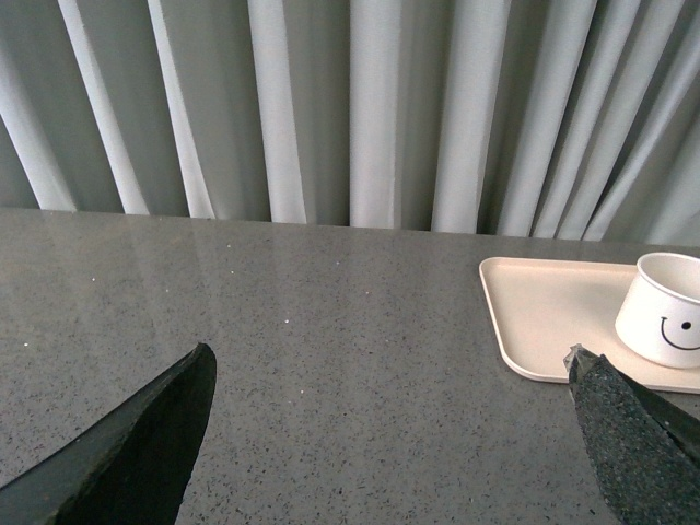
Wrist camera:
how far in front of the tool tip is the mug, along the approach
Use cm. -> Around 24 centimetres forward.
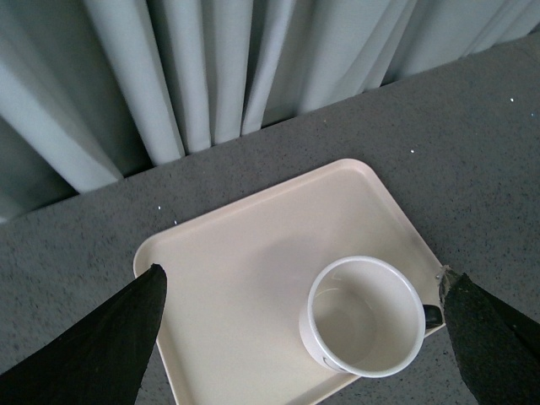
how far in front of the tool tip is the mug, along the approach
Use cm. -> Around 17 centimetres forward.
